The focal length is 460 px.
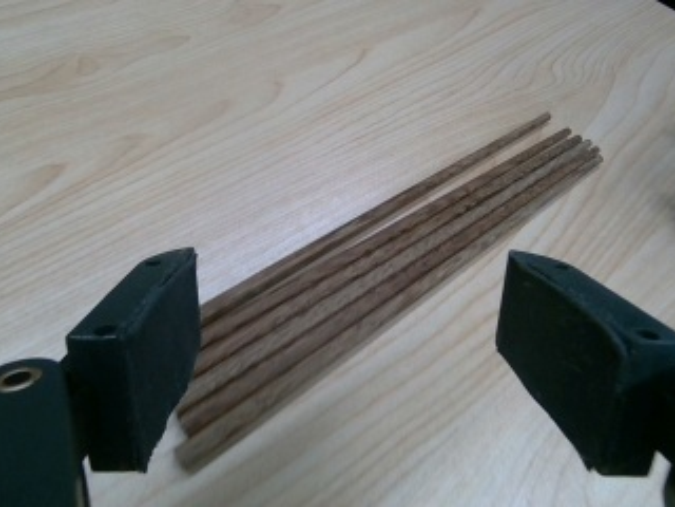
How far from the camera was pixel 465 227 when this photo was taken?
20.6 centimetres

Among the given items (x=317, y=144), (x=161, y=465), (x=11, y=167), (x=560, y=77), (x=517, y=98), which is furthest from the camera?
(x=560, y=77)

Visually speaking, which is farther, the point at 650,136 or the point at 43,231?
the point at 650,136

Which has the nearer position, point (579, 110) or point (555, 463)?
point (555, 463)

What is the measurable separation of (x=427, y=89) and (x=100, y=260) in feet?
0.645

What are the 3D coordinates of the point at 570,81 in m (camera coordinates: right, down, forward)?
(0.147, -0.109, 0.299)

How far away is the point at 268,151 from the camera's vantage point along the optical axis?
0.705 feet

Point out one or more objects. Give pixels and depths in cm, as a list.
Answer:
- chopsticks (384, 277): 18.3 cm

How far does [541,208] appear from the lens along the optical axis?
22.9 centimetres

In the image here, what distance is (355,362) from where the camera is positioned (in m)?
0.165

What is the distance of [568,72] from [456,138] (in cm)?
11.7

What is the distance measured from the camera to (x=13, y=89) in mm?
205

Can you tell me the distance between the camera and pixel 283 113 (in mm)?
231

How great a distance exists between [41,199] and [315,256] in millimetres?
113

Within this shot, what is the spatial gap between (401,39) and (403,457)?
245 millimetres

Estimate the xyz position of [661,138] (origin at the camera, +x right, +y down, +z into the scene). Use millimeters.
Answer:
(190, -68, 282)

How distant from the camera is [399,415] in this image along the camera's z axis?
0.158 m

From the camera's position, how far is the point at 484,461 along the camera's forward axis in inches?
6.12
